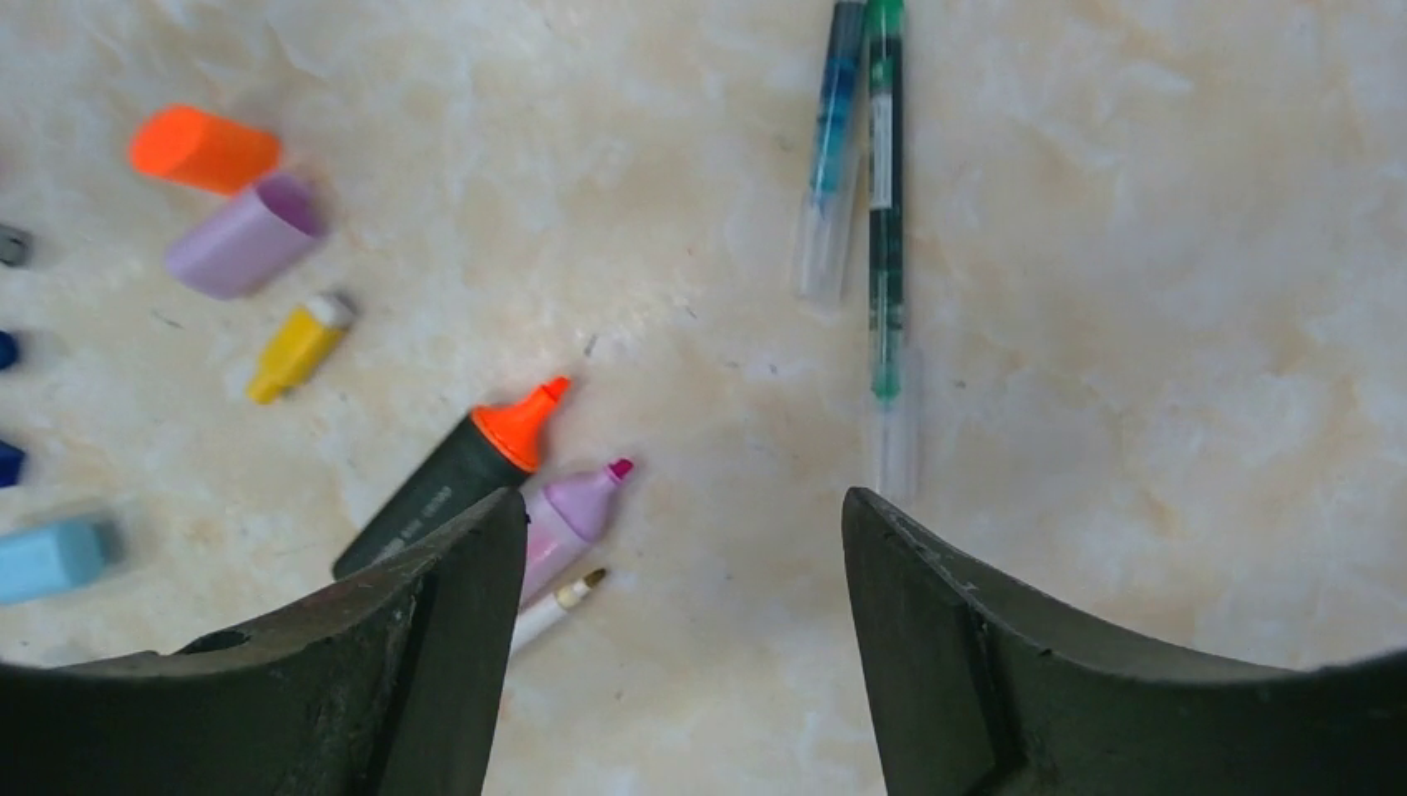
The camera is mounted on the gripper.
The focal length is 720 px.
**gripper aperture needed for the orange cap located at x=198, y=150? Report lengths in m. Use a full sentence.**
The width of the orange cap located at x=198, y=150 is 0.022 metres.

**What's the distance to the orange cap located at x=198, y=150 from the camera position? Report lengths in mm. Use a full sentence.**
The range from the camera to the orange cap located at x=198, y=150 is 201 millimetres.

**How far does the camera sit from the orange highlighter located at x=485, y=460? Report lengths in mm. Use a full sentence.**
The distance from the camera to the orange highlighter located at x=485, y=460 is 213 millimetres.

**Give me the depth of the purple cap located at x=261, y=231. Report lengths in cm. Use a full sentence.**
The camera sees the purple cap located at x=261, y=231 at a depth of 21.1 centimetres.

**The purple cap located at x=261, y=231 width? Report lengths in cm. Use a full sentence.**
The real width of the purple cap located at x=261, y=231 is roughly 2.4 centimetres.

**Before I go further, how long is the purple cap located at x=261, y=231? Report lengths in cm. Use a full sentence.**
At full length, the purple cap located at x=261, y=231 measures close to 4.5 centimetres.

